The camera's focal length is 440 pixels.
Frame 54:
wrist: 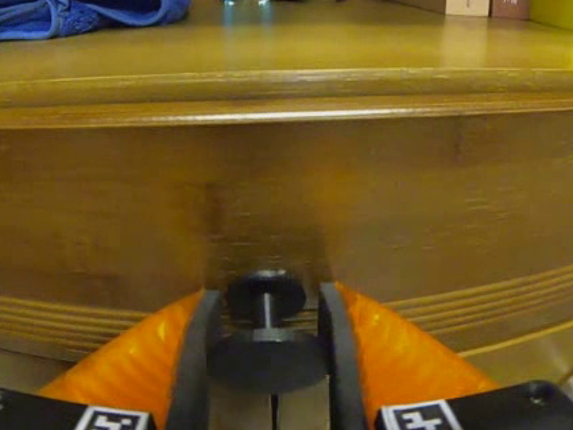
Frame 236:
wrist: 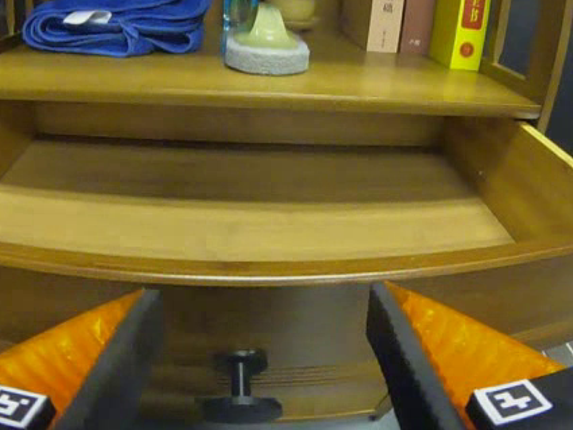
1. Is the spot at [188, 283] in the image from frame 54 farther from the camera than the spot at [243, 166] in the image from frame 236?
no
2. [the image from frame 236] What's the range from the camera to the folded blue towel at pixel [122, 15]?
37.5 centimetres
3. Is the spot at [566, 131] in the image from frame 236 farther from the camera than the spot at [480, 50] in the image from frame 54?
yes
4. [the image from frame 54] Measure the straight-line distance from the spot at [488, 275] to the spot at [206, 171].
11.8 centimetres
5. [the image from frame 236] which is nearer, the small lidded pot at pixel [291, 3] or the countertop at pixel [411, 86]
the countertop
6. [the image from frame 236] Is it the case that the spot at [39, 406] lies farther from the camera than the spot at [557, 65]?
no
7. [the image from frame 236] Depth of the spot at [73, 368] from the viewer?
10.0 centimetres
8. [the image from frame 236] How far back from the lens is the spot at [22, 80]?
31.3 centimetres
